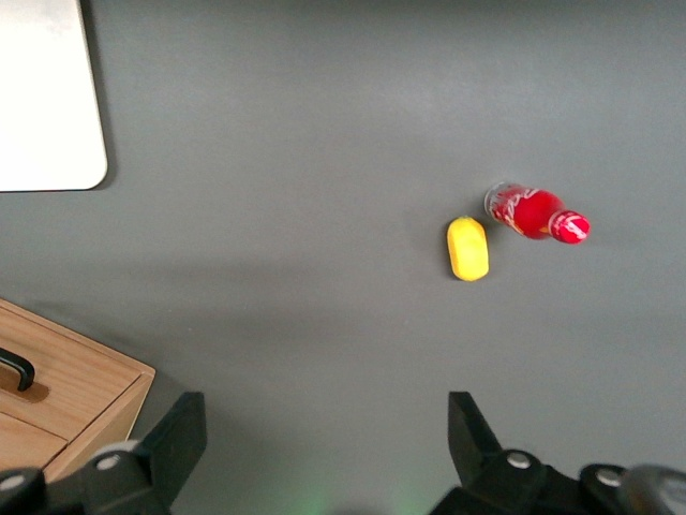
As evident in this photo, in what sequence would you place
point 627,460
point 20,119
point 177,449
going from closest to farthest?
point 177,449 → point 20,119 → point 627,460

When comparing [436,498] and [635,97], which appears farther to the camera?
[436,498]

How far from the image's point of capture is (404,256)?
1.802 ft

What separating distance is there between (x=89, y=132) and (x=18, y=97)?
0.093 meters

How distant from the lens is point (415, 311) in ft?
1.864

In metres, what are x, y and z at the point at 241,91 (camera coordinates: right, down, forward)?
(-0.130, -0.204, 0.503)

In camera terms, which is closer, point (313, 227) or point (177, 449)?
point (177, 449)

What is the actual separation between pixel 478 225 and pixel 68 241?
0.543 meters

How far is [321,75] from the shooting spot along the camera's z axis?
1.628ft

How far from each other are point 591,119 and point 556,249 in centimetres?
16.5

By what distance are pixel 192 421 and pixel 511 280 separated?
0.501 m

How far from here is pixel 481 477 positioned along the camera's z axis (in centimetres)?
9.1

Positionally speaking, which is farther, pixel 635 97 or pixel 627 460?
pixel 627 460

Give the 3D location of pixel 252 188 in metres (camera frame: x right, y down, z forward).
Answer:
(-0.123, -0.090, 0.532)

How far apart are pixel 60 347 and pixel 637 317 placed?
0.788 metres

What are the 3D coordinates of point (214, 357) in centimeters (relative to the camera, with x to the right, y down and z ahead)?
(-19.2, 14.4, 59.4)

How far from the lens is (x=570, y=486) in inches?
3.66

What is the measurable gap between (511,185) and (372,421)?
1.266 ft

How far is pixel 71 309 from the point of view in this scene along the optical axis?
0.581 metres

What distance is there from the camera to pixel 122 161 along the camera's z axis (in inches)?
20.80

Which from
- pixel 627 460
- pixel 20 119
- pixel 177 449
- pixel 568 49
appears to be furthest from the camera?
pixel 627 460

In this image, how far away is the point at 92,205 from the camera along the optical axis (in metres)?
0.543

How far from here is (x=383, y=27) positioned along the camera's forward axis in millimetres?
482
